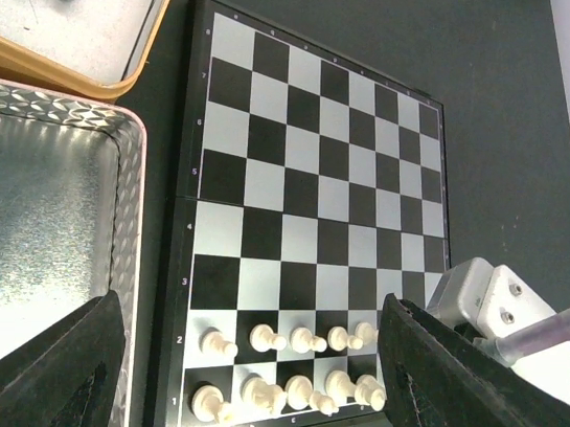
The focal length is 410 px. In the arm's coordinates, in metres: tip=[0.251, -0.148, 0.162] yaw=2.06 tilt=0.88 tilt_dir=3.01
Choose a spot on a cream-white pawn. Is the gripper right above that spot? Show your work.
Cream-white pawn: at (208, 405)
Spot straight below the gripper: (91, 293)
Offset right in the picture ≈ 0.060 m
Offset up in the picture ≈ -0.058 m
Picture right, in the arm's axes = (cos(yaw), sin(yaw)) = (cos(2.06), sin(2.06)) = (-0.470, 0.883)
Picture up, in the arm's axes = (-sin(yaw), cos(yaw)) = (-0.883, -0.470)
Move = offset right × picture right + offset up × picture up = 0.060 × (-0.470, 0.883) + (-0.058) × (-0.883, -0.470) = (0.023, 0.080) m
Target = tip + move = (0.251, -0.148) + (0.023, 0.080) = (0.274, -0.068) m
Length of the move = √(0.023² + 0.080²) = 0.083 m
Lined up (within 0.02 m)? 0.083 ≥ 0.02, so no
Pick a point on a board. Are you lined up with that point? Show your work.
Board: at (310, 202)
Spot straight below the gripper: (91, 293)
Offset right in the picture ≈ 0.142 m
Offset up in the picture ≈ 0.062 m
Picture right, in the arm's axes = (cos(yaw), sin(yaw)) = (cos(2.06), sin(2.06)) = (-0.470, 0.883)
Picture up, in the arm's axes = (-sin(yaw), cos(yaw)) = (-0.883, -0.470)
Move = offset right × picture right + offset up × picture up = 0.142 × (-0.470, 0.883) + 0.062 × (-0.883, -0.470) = (-0.121, 0.096) m
Target = tip + move = (0.251, -0.148) + (-0.121, 0.096) = (0.130, -0.052) m
Length of the move = √((-0.121)² + 0.096²) = 0.154 m
Lined up (within 0.02 m)? 0.154 ≥ 0.02, so no
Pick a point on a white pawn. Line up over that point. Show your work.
White pawn: at (264, 338)
Spot straight below the gripper: (91, 293)
Offset right in the picture ≈ 0.099 m
Offset up in the picture ≈ -0.028 m
Picture right, in the arm's axes = (cos(yaw), sin(yaw)) = (cos(2.06), sin(2.06)) = (-0.470, 0.883)
Picture up, in the arm's axes = (-sin(yaw), cos(yaw)) = (-0.883, -0.470)
Move = offset right × picture right + offset up × picture up = 0.099 × (-0.470, 0.883) + (-0.028) × (-0.883, -0.470) = (-0.022, 0.101) m
Target = tip + move = (0.251, -0.148) + (-0.022, 0.101) = (0.229, -0.047) m
Length of the move = √((-0.022)² + 0.101²) = 0.103 m
Lined up already (within 0.02 m)? 0.103 ≥ 0.02, so no
